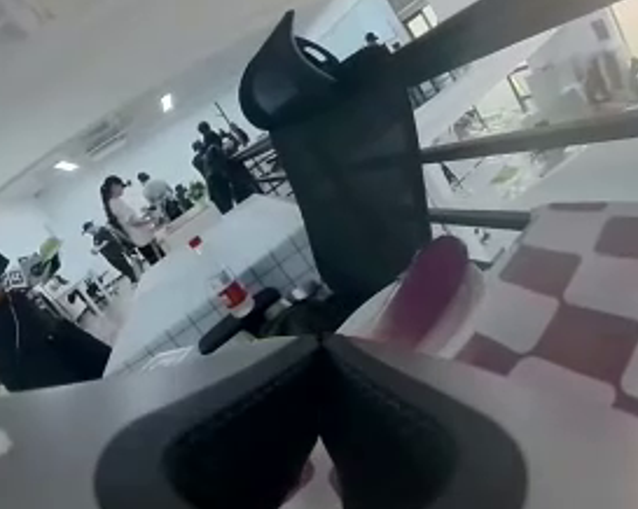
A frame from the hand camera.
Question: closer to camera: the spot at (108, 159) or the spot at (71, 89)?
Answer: the spot at (71, 89)

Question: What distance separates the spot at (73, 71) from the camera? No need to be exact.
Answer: 307 cm

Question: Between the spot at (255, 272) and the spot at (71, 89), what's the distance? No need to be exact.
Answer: 378 cm

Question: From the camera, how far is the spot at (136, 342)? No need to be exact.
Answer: 95 cm

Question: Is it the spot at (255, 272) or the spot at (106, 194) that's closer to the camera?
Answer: the spot at (255, 272)

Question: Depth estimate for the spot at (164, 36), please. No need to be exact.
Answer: 326 cm

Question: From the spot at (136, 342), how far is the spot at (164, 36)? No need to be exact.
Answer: 371 cm

